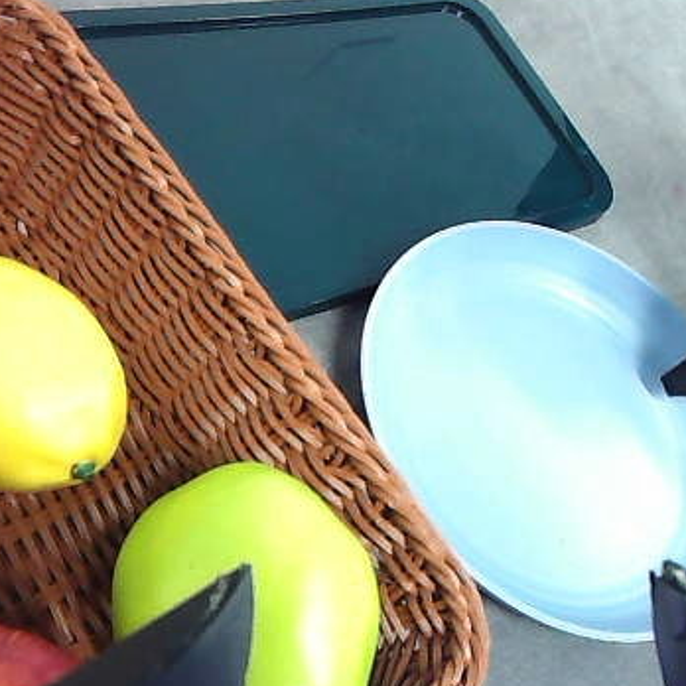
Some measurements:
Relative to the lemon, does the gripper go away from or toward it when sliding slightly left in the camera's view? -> toward
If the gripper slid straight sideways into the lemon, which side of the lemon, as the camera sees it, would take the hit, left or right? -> right
